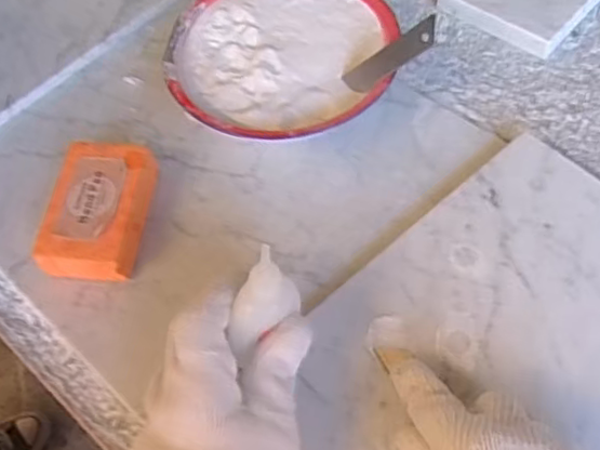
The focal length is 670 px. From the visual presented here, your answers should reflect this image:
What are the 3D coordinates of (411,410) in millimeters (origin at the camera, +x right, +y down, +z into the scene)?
(61, 102, 374)

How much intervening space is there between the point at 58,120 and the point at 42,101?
0.02 m

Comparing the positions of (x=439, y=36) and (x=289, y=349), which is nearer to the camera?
(x=289, y=349)

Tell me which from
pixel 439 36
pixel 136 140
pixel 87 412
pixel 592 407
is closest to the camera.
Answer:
pixel 592 407

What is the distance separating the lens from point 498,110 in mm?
519

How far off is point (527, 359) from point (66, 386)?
279 mm

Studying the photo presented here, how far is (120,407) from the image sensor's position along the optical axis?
0.41m

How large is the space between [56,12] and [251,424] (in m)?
0.44

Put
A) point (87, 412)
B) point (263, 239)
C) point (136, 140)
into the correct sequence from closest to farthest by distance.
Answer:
point (87, 412), point (263, 239), point (136, 140)

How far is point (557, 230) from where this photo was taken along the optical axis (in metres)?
0.43

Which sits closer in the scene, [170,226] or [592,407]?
[592,407]

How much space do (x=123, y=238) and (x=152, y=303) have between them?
0.05 m

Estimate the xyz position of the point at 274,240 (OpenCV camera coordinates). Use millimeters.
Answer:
(-18, 11, 457)

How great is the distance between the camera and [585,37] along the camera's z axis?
0.56 meters

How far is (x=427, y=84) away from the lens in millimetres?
542

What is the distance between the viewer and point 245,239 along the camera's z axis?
0.46 meters

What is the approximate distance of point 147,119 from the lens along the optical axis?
0.53m

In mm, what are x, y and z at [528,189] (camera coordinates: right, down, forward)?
(152, -24, 452)

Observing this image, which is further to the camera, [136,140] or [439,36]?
[439,36]

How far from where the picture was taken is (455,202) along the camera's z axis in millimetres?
448

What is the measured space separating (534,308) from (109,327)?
0.26m

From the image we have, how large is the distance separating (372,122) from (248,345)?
0.23 metres

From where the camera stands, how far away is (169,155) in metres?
0.50
